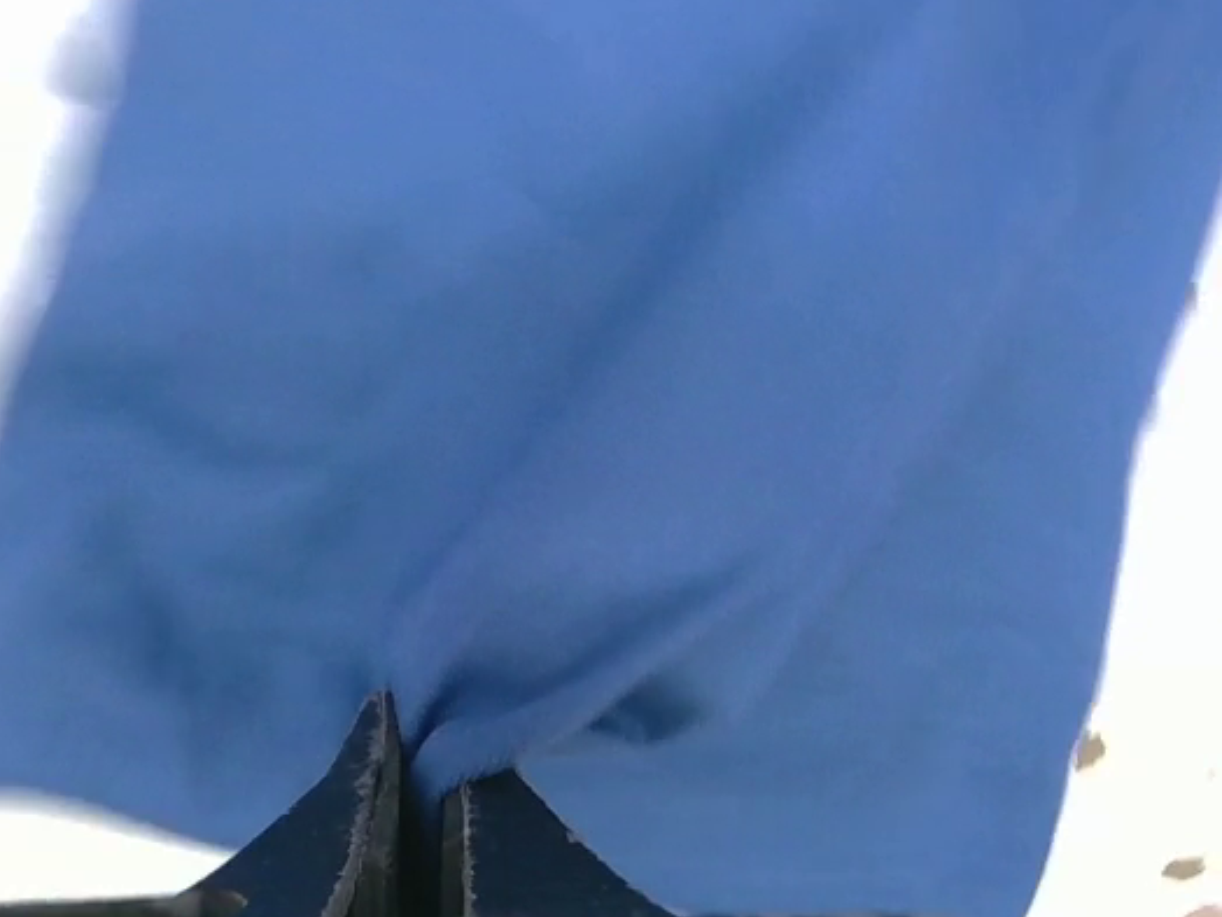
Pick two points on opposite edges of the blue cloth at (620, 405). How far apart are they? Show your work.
Real size ≈ 25.8 cm
Opposite edges: (37, 322), (1127, 478)
Apparent size = √((1127 − 37)² + (478 − 322)²) = 1101 px
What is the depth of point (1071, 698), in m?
0.237
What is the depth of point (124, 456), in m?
0.205
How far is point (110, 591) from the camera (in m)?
0.215
